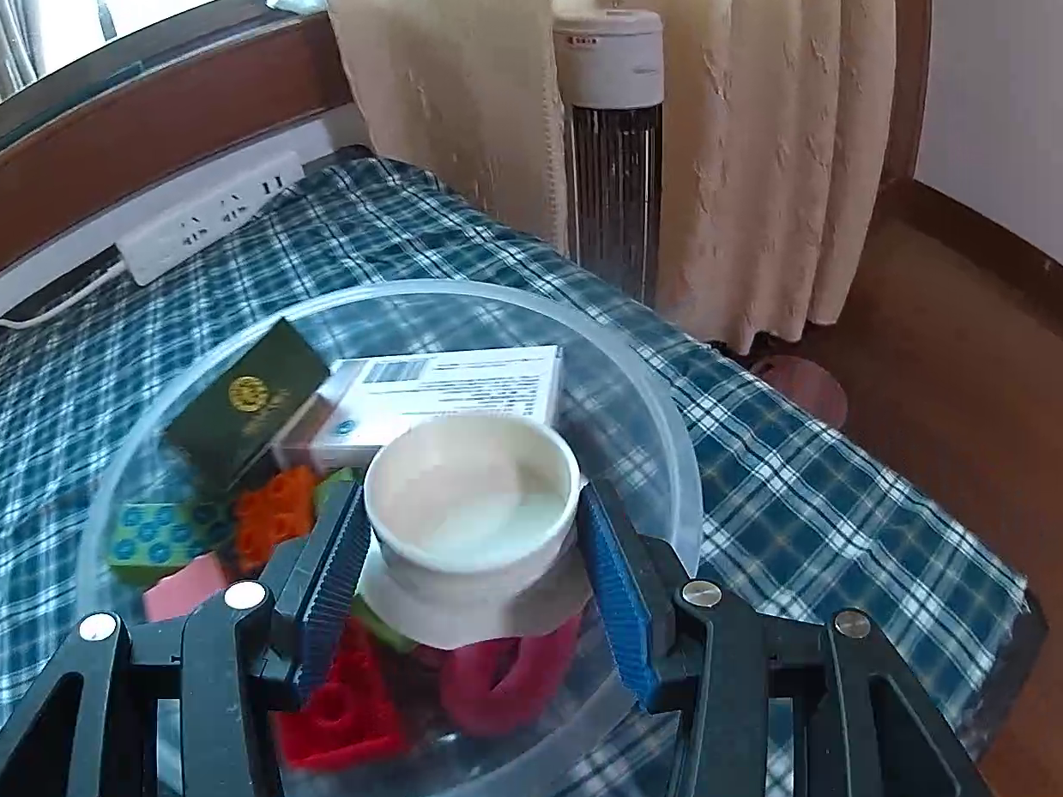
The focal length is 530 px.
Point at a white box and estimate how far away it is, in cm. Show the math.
Pixel: (367, 403)
Endpoints: (288, 426), (559, 376)
Size in pixels = √((559 - 288)² + (426 - 376)²) = 276 px
Actual size ≈ 10.0 cm
Distance = focal length · actual size / size in pixels = 530 · 10.0 / 276 = 19.2 cm
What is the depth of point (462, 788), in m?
0.087
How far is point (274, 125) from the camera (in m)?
0.496
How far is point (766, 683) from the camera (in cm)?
5.4
